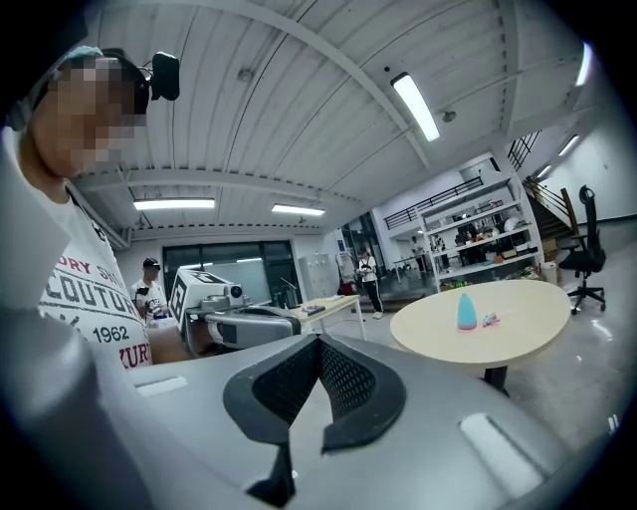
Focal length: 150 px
**Question:** Which sits further from the lens, the point at (289,146) or the point at (341,317)?
(A) the point at (289,146)
(B) the point at (341,317)
**Answer:** (B)

**Question:** What is the distance between the point at (289,146) and the point at (403,303), measured point to point?
(A) 374cm
(B) 1997cm
(C) 1143cm
(D) 654cm
**Answer:** (A)

**Question:** distance from camera to the point at (240,260)?
(A) 391cm
(B) 131cm
(C) 76cm
(D) 226cm
**Answer:** (A)

**Question:** Which of the point at (413,293) and the point at (281,233) is the camera farther from?
(A) the point at (281,233)
(B) the point at (413,293)
**Answer:** (A)

**Question:** What's the front-to-back distance from the point at (344,173) to the point at (403,303), relative to the camera?
(A) 93cm
(B) 162cm
(C) 53cm
**Answer:** (C)

**Question:** What's the 3D distance the point at (413,293) to the point at (344,173)?
(A) 305cm
(B) 206cm
**Answer:** (A)

**Question:** What's the straight distance from the point at (281,233) over to the point at (341,317)?
(A) 598cm
(B) 294cm
**Answer:** (B)

